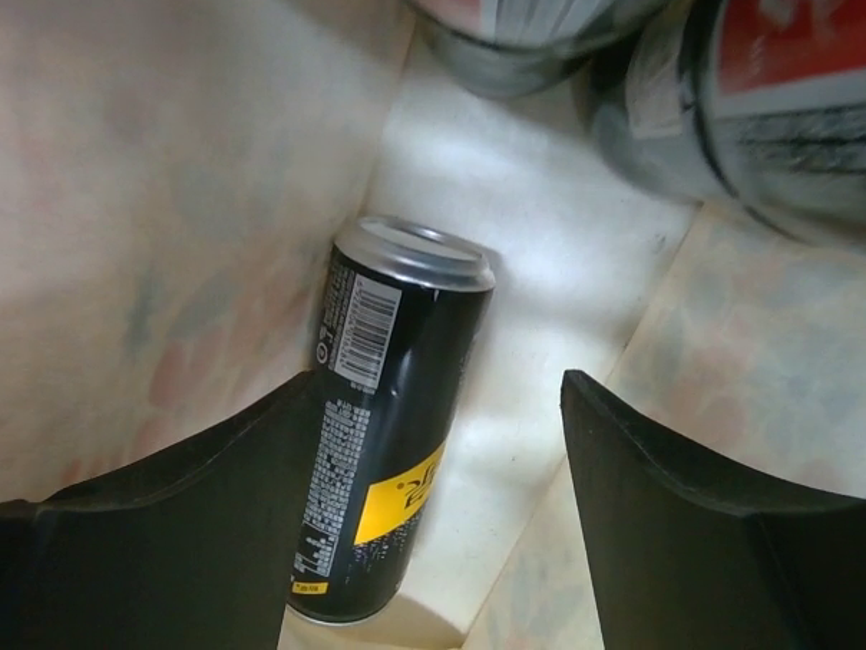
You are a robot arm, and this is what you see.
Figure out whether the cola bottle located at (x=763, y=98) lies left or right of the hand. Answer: right
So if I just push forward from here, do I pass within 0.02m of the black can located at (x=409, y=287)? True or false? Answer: true
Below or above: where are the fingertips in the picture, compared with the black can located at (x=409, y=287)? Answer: below
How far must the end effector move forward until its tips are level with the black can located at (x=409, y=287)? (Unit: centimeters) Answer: 3.5
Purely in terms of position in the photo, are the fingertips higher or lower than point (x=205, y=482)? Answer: higher
